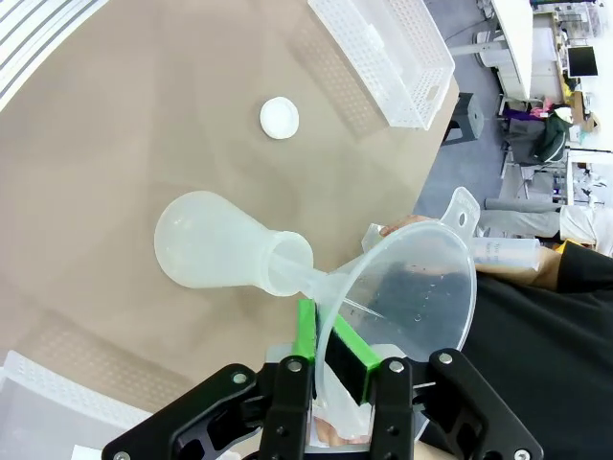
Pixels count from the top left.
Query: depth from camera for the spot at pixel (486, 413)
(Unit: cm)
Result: 8.0 cm or so.
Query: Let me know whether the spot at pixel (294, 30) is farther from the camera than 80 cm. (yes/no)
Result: No
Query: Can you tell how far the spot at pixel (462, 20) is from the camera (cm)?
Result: Around 256.7 cm.
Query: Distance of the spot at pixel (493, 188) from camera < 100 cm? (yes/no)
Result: No
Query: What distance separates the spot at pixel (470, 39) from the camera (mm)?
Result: The camera is 2669 mm from the spot at pixel (470, 39).
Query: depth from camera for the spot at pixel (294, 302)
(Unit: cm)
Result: It's about 47.6 cm away.
